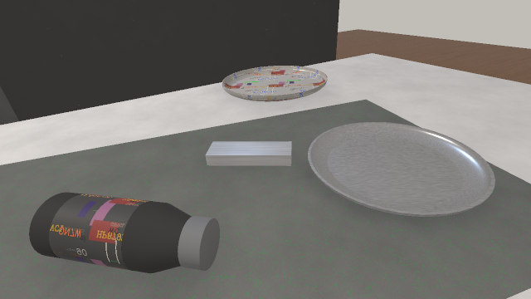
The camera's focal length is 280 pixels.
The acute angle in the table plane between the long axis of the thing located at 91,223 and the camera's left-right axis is 12°.
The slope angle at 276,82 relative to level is 0°.
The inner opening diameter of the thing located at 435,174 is 148 millimetres.
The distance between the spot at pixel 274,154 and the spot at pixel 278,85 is 250 millimetres.
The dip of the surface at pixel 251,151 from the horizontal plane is 2°.
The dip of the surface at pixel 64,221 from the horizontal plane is 35°.
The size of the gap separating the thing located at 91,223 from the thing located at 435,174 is 95 millimetres.
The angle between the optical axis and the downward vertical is 60°.
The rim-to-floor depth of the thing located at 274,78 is 13 millimetres.
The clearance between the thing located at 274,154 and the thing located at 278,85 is 131 millimetres.
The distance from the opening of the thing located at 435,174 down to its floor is 9 millimetres.
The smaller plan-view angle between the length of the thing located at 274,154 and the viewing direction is 82°.
